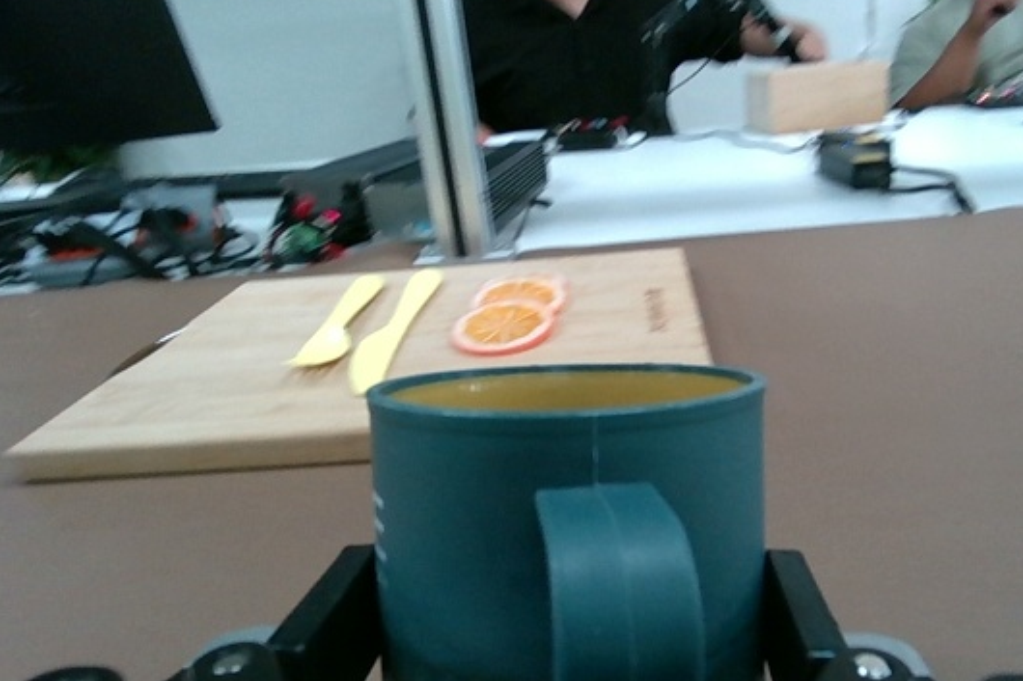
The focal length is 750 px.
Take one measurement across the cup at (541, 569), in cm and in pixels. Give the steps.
Real size: about 6.5 cm
Opposite edges: (377, 569), (761, 569)
Size in the image = 761 - 377 = 384 px
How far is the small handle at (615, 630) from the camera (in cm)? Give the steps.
Real size: about 2.0 cm
Opposite edges: (553, 635), (701, 625)
Size in the image = sqrt((701 - 553)^2 + (635 - 625)^2) = 148 px
Distance from the camera = focal length * real size / size in the image = 750 * 2.0 / 148 = 10.1 cm
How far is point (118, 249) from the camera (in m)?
0.672
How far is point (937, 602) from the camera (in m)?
0.231
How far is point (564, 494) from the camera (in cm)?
10.8
